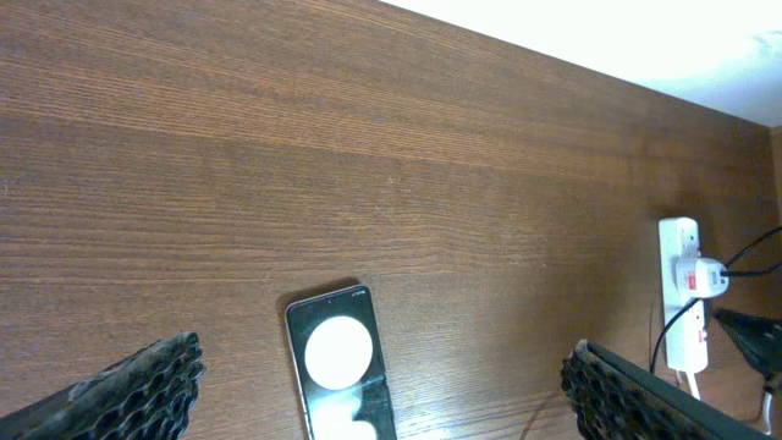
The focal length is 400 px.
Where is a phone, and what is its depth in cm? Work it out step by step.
Position in the image: (330, 319)
Edges: (297, 378), (382, 361)
Apparent size = sqrt((382 - 297)^2 + (378 - 361)^2) = 87 px
Actual size: about 7.1 cm
Distance = focal length * actual size / apparent size = 400 * 7.1 / 87 = 32.6 cm
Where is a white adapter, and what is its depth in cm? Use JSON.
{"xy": [693, 280], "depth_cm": 50.0}
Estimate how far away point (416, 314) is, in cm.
35.9
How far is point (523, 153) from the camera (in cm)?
44.1
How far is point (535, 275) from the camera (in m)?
0.432
